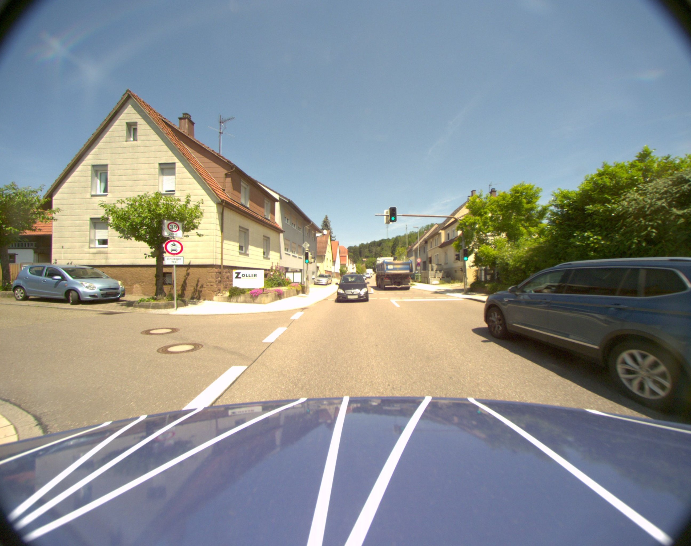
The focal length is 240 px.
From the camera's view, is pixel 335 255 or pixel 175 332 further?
pixel 335 255

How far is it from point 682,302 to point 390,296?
13.9 meters

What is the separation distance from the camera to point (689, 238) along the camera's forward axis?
17.5 ft

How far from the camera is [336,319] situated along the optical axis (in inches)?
352

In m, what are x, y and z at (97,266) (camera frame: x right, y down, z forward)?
(-12.66, -0.47, 12.30)

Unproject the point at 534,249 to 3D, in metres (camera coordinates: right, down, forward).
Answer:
(8.13, -1.14, 10.52)

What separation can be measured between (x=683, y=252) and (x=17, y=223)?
21.8 metres

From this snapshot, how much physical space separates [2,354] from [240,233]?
10911 mm

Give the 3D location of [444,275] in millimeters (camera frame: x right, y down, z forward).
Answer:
(11889, -6, 29509)

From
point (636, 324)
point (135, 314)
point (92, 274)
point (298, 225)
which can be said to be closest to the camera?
point (636, 324)

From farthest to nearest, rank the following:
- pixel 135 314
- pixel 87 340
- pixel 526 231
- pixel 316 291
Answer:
pixel 316 291 → pixel 526 231 → pixel 135 314 → pixel 87 340

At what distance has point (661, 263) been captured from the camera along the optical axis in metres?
6.01

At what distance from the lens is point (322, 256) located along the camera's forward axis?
42.0 metres

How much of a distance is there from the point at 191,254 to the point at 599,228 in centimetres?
1605

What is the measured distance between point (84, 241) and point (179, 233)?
7797mm

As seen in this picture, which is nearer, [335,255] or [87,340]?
[87,340]

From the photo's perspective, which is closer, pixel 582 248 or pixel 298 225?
pixel 582 248

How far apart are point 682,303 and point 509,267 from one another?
11493mm

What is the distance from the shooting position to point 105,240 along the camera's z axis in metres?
12.5

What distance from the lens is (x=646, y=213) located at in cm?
613

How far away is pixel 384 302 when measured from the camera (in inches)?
539

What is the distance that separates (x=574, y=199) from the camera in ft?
27.5

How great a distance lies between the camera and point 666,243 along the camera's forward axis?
5845 mm
